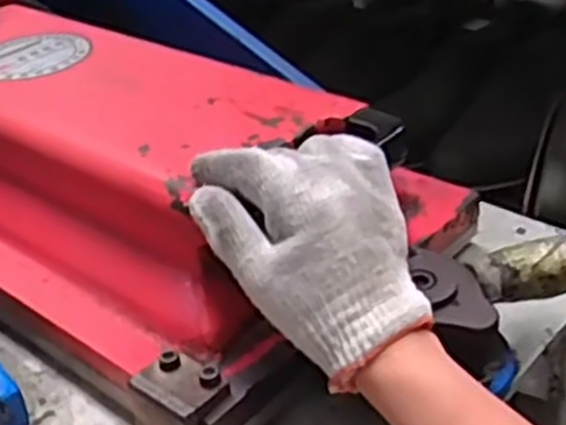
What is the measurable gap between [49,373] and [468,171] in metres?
0.41

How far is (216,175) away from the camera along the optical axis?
18.83 inches

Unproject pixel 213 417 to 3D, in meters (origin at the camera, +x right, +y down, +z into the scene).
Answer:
(-0.038, 0.112, 0.477)

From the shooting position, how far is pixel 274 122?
0.56 metres

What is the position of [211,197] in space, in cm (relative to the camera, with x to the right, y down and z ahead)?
(-3.9, -0.9, 46.8)

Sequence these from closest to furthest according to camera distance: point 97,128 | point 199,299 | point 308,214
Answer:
point 308,214, point 199,299, point 97,128

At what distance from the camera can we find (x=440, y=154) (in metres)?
0.81

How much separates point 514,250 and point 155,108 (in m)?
0.26

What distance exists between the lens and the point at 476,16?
1.06m

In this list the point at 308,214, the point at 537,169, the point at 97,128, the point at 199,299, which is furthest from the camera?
the point at 537,169

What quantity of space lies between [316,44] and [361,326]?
0.69 m

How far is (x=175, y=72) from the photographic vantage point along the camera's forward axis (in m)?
0.65

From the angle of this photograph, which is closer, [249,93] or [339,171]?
[339,171]

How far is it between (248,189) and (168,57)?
10.01 inches

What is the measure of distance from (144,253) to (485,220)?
0.901ft

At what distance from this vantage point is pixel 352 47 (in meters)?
1.05

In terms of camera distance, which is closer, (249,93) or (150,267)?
(150,267)

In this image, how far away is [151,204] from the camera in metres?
0.52

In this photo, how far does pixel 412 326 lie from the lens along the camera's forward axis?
17.93 inches

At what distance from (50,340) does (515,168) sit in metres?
0.41

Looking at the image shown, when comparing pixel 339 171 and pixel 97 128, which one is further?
pixel 97 128

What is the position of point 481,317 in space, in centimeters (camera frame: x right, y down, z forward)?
(11.2, 5.9, 49.3)

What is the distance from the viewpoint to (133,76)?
64.5cm
